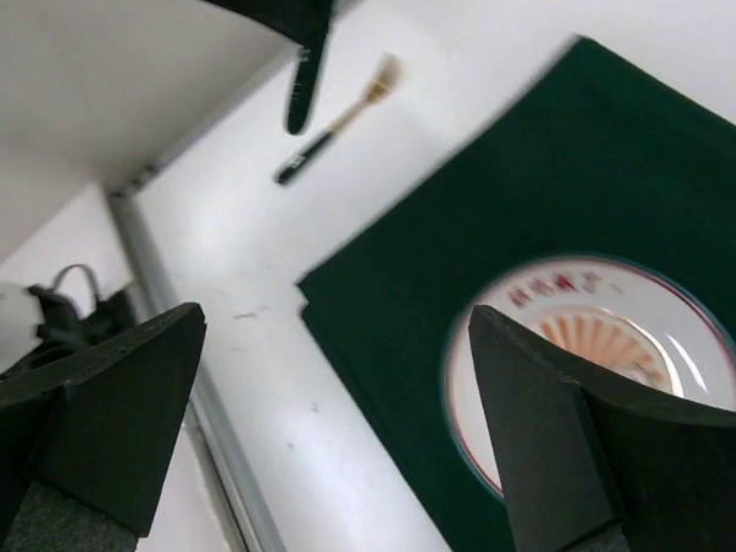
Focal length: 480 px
Are my fingertips within 9 inches of the fork seen at column 337, row 123?

No

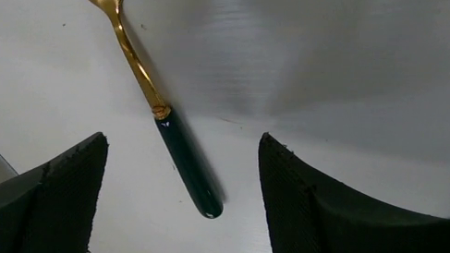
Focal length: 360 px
Are my fingertips within 0.64 inches of the fork seen at column 135, row 62?

No

